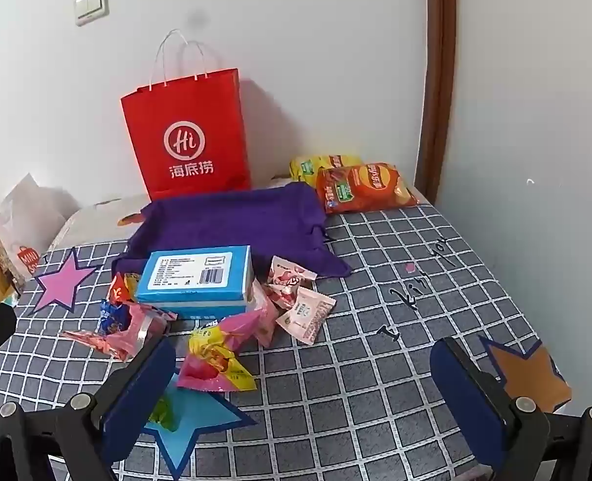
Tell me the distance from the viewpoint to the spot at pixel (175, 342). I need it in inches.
Somewhere near 14.0 inches.
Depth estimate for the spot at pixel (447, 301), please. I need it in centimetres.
38.3 centimetres from the camera.
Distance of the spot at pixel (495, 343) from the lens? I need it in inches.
It's 12.5 inches away.
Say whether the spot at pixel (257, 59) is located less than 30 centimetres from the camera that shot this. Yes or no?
no
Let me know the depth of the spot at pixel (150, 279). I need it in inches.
Around 14.7 inches.
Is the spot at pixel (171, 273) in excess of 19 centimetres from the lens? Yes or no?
yes
